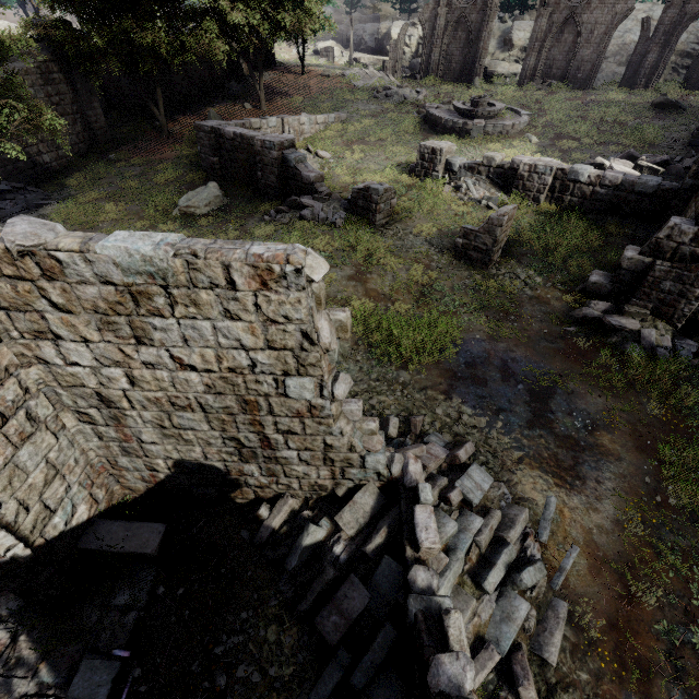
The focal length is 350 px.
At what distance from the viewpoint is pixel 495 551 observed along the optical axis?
5645 millimetres

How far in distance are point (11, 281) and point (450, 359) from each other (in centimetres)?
849

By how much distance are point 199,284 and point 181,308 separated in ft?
1.37

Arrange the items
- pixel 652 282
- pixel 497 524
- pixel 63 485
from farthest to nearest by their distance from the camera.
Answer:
1. pixel 652 282
2. pixel 497 524
3. pixel 63 485

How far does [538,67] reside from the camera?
27.5 metres

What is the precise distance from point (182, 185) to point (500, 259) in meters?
16.0

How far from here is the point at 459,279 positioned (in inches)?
462

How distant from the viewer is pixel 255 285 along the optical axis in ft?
12.2

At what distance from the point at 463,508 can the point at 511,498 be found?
129 cm

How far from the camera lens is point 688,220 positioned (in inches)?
354

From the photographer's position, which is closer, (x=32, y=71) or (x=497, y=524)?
(x=497, y=524)

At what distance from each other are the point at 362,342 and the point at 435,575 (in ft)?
19.7

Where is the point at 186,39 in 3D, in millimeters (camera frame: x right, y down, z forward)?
(-9322, -17677, 19953)

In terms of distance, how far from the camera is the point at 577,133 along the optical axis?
19719mm

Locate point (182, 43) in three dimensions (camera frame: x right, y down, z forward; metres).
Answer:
(-10.36, -19.05, 21.73)

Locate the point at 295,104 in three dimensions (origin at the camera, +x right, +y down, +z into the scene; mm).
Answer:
(-4143, -18789, 26781)

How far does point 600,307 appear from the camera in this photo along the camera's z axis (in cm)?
1012

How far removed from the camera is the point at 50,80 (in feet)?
62.0

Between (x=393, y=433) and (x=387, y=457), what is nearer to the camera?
(x=387, y=457)

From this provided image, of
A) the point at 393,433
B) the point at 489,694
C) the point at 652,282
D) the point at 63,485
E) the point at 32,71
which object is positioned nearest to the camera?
the point at 489,694

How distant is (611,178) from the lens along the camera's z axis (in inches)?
504

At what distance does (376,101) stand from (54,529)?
3149 centimetres

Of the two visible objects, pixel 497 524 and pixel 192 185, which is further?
pixel 192 185
